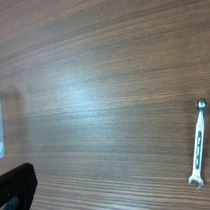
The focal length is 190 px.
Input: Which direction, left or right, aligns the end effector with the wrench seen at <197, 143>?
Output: right
